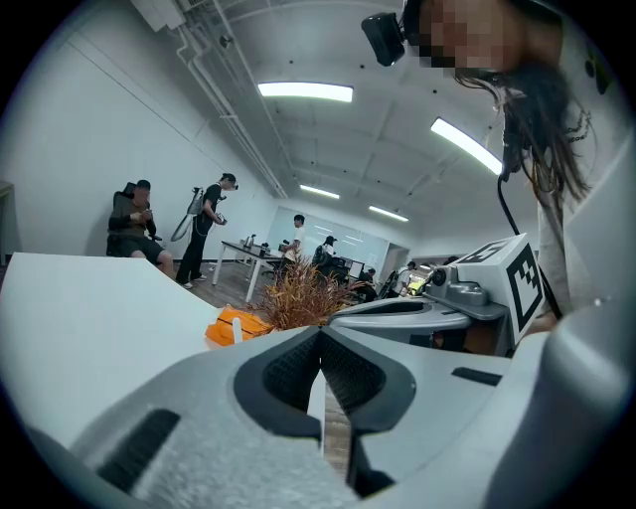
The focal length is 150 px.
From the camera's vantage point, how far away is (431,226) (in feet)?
13.981

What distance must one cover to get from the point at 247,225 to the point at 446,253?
19.196 ft

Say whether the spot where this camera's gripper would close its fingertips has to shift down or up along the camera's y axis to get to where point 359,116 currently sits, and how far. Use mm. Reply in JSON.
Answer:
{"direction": "up", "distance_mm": 2572}

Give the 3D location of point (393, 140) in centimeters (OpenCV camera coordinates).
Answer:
(153.4, -228.8, 244.8)

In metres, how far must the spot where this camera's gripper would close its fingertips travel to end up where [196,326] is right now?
0.434

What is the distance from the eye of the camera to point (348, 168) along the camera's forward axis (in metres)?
4.021

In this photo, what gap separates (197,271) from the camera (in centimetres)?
213.5

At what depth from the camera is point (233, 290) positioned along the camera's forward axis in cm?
244.9

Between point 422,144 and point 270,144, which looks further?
point 270,144

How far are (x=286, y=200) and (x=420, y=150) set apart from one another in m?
4.425

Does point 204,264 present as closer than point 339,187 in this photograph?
Yes

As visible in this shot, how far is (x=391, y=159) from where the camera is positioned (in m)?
3.027

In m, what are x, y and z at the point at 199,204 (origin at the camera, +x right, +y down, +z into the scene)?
(-1.596, -0.658, 1.671)

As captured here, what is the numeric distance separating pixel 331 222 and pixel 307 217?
34.11 inches

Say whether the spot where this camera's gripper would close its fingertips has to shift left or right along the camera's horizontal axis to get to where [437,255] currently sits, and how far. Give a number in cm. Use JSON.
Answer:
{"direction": "right", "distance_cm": 347.3}

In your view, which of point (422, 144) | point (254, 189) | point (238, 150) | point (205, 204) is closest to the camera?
point (205, 204)

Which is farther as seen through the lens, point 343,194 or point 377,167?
point 343,194

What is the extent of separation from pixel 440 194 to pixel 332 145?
3.228 meters

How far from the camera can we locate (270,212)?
213.01 inches

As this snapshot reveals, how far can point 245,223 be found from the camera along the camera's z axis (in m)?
4.271

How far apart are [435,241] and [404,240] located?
1.115 m

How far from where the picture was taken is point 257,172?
12.703 feet

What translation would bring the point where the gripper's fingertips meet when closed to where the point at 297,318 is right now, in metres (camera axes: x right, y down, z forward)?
(-0.047, 0.076, 0.170)

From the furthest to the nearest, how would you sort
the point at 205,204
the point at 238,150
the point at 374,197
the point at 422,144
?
1. the point at 374,197
2. the point at 238,150
3. the point at 422,144
4. the point at 205,204

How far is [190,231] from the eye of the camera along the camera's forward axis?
2418 millimetres

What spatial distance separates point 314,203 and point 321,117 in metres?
2.984

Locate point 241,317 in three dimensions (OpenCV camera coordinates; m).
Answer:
(-0.188, 0.161, 0.335)
